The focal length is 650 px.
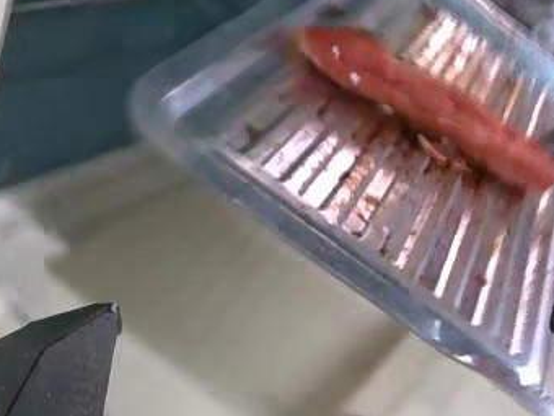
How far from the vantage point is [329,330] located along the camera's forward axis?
0.926ft

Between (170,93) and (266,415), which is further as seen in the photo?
(266,415)

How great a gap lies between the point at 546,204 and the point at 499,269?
5.2cm

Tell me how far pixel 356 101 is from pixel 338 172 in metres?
0.039

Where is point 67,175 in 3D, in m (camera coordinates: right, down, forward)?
(-0.083, -0.013, 0.257)

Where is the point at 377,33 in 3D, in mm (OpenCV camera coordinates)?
(43, -74, 281)

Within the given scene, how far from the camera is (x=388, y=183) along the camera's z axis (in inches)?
8.21

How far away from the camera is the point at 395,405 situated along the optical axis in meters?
0.274

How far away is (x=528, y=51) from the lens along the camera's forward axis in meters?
0.329

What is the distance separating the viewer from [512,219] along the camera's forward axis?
0.747 ft

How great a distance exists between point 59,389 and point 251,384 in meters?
0.175

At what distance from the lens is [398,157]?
0.721ft

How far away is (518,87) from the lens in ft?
1.027

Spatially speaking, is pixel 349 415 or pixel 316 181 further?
pixel 349 415

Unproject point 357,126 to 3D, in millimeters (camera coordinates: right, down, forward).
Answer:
(27, -27, 220)

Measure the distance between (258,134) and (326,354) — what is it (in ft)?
0.397

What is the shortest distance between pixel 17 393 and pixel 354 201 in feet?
0.453

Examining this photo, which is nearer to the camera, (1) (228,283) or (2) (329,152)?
(2) (329,152)

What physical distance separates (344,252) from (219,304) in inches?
4.10

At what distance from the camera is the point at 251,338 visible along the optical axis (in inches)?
10.20

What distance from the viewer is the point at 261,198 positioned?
0.563ft
